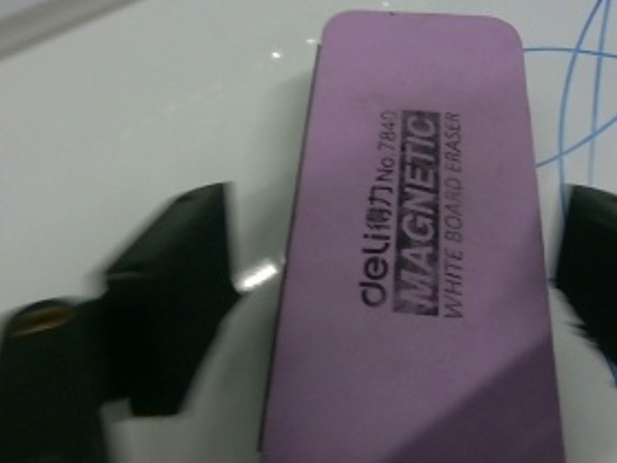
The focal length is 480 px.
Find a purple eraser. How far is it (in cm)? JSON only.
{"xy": [413, 375], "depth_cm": 7.6}
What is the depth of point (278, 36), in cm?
15.7
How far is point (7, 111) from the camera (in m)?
0.145
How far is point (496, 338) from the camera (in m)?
0.078
